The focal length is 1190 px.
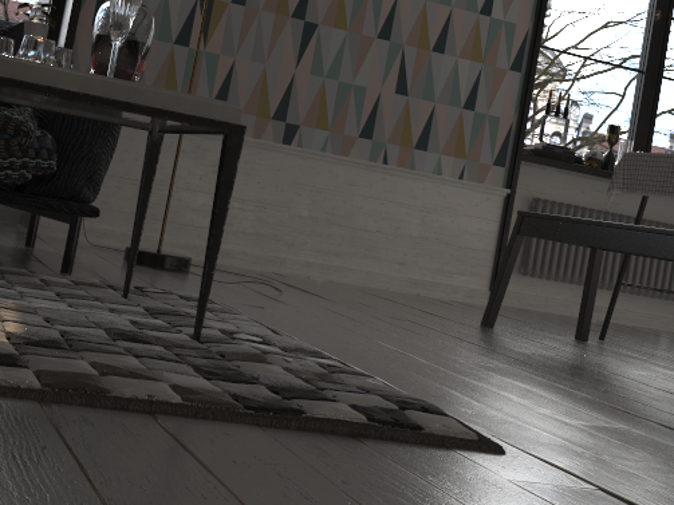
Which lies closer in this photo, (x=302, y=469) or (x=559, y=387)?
(x=302, y=469)

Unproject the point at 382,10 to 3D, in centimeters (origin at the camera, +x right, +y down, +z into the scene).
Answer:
(22, -118, 568)

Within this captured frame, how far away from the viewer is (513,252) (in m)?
4.51

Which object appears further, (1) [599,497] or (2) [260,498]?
(1) [599,497]

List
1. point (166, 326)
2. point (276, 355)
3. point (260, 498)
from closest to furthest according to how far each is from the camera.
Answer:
1. point (260, 498)
2. point (276, 355)
3. point (166, 326)

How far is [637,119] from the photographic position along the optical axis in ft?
21.4

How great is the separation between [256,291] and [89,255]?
0.71 m

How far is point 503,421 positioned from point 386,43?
145 inches

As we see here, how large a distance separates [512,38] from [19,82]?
4.09 m

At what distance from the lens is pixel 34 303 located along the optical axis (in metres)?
2.57

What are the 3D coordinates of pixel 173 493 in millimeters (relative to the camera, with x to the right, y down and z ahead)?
(-175, 255, 1299)

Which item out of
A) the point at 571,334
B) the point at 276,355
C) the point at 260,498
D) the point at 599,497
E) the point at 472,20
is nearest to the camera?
the point at 260,498

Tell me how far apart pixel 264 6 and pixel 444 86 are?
3.31 ft

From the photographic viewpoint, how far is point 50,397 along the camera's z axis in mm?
1657

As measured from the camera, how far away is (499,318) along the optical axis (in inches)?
206

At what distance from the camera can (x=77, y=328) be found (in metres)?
2.27

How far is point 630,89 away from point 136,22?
42.0m

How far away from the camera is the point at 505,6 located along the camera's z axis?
19.4ft

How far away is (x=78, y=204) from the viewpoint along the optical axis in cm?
357

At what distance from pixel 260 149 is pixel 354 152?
1.57ft

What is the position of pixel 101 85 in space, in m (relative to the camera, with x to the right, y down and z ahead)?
(-0.46, -0.33, 2.30)

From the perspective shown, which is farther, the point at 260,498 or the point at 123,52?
the point at 123,52

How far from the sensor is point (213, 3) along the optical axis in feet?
17.6
